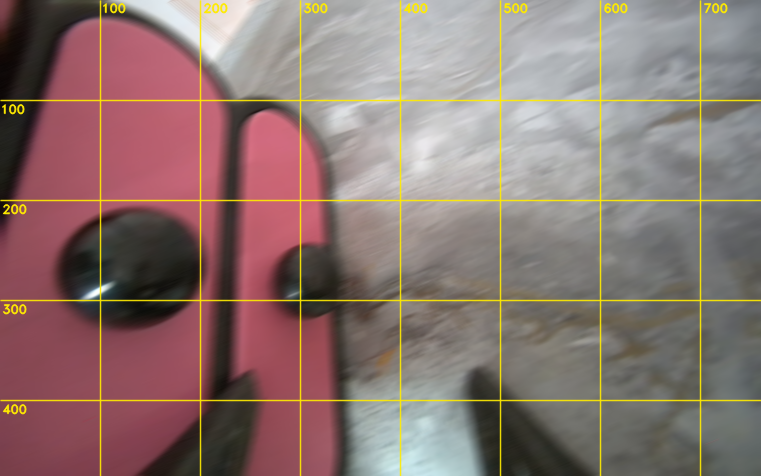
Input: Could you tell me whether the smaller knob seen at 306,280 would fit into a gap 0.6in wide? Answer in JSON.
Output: {"answer": false}
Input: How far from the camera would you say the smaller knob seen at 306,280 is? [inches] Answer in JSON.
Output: {"answer_in": 4.4}
